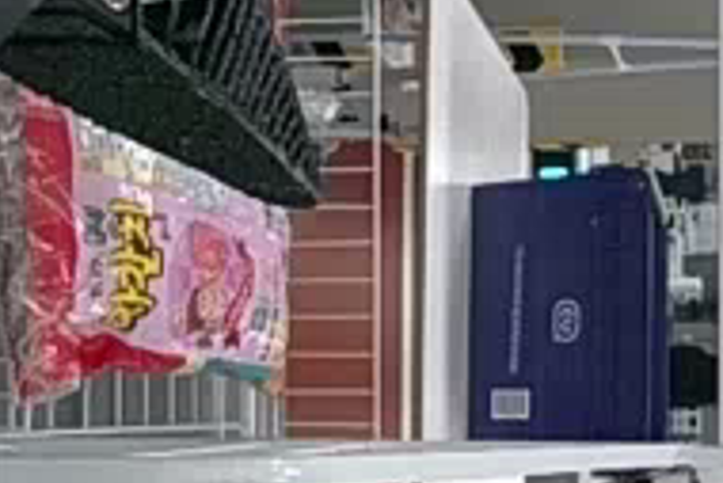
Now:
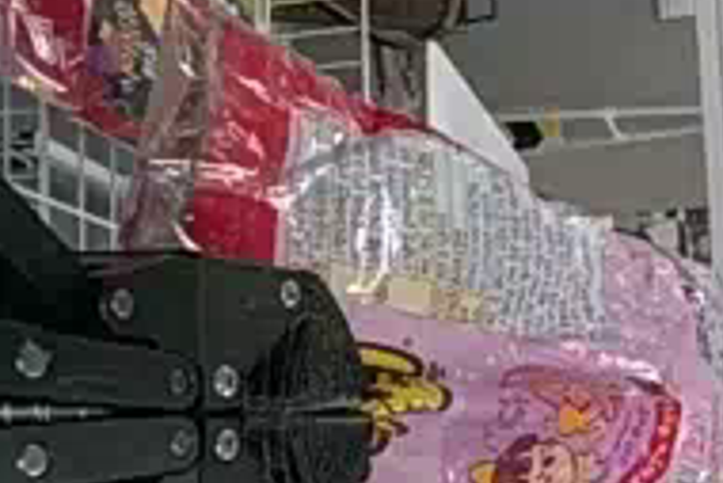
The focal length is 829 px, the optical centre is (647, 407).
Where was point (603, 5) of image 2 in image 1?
out of view
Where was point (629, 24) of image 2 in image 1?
out of view
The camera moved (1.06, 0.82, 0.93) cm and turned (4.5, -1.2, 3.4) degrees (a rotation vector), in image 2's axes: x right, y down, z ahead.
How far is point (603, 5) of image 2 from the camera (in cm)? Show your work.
Match in image 1: out of view, so can't triangulate
Depth ≈ 237.1 cm
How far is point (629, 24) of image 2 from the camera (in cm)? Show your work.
Match in image 1: out of view, so can't triangulate
Depth ≈ 235.4 cm
